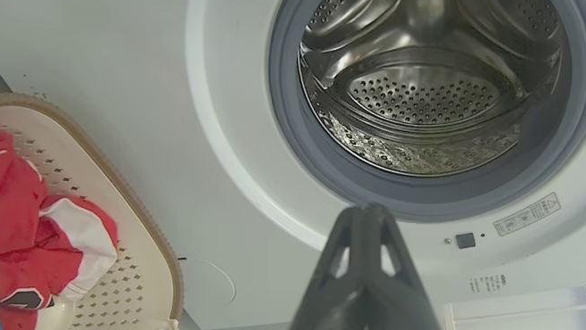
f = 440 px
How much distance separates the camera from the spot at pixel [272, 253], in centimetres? Somewhere near 60.8 cm.
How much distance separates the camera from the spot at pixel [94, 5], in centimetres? Somewhere near 48.3 cm.
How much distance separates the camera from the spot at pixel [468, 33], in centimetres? Somewhere near 74.7 cm.
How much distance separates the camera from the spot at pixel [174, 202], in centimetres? Somewhere near 60.0 cm.
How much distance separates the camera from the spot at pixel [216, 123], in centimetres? Somewhere near 53.4 cm.
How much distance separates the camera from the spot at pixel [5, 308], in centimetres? Somewhere near 48.1 cm.
